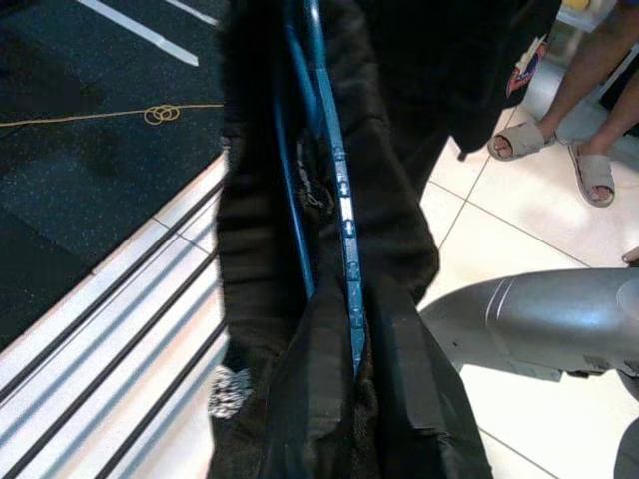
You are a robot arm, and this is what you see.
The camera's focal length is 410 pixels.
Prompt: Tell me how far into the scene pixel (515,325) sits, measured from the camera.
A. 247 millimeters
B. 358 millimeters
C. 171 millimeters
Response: B.

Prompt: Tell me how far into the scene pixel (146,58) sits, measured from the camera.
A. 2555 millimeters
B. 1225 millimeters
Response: B.

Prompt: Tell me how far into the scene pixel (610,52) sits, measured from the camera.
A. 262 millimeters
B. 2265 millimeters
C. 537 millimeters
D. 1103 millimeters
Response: D.

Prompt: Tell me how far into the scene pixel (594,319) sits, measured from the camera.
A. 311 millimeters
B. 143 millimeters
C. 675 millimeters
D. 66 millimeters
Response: A.

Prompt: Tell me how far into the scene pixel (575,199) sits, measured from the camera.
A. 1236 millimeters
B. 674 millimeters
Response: A.

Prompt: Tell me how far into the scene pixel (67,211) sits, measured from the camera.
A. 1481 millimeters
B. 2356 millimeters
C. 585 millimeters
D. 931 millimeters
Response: D.

